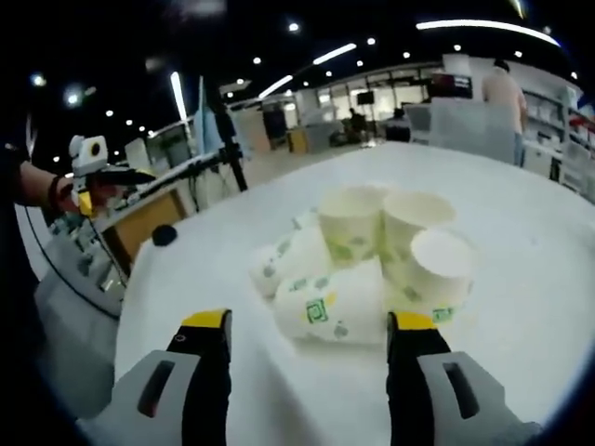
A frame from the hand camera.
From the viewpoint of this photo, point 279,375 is 130 mm away.
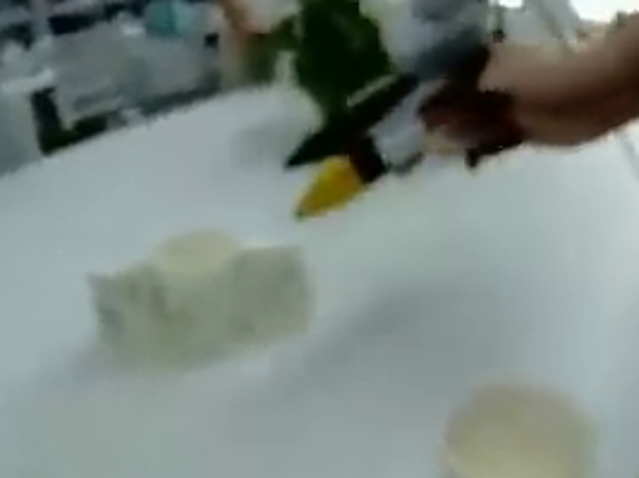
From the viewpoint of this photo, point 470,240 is 563 mm away.
